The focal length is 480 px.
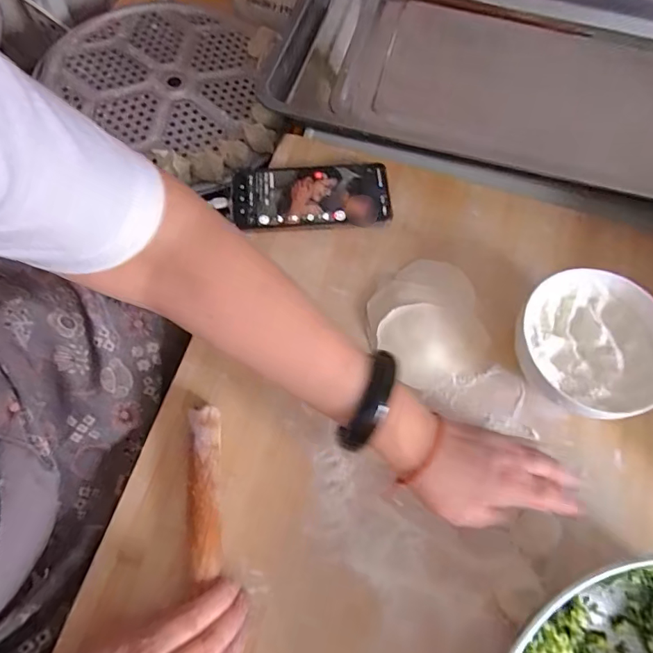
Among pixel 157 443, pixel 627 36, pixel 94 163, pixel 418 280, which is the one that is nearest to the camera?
pixel 94 163

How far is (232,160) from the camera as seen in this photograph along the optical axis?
593mm

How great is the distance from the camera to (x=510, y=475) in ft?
1.06

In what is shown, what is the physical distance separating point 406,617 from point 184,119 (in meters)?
0.60

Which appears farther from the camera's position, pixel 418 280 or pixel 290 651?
pixel 418 280

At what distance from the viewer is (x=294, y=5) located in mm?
726

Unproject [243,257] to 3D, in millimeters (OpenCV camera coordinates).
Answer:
(-50, -41, 284)

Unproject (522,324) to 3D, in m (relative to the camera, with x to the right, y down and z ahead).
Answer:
(0.167, -0.001, 0.406)

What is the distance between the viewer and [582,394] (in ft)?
1.27

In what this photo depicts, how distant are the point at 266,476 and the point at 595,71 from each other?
71.8 centimetres

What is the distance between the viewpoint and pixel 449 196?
525mm

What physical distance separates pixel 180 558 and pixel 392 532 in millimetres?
170

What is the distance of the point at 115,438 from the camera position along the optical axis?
0.42 m

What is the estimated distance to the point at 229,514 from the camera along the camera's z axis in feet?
1.27

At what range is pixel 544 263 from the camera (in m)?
0.49

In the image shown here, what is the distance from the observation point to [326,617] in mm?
361

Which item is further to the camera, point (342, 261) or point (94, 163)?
point (342, 261)

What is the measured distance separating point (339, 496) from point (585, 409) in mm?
209

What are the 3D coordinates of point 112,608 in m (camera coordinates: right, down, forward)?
(-0.160, 0.210, 0.355)

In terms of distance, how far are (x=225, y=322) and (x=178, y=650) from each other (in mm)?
221

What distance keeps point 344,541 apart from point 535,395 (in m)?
0.21

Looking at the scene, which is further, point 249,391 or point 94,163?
point 249,391

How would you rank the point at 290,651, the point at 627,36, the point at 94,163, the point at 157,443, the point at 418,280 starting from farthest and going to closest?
the point at 627,36 → the point at 418,280 → the point at 157,443 → the point at 290,651 → the point at 94,163
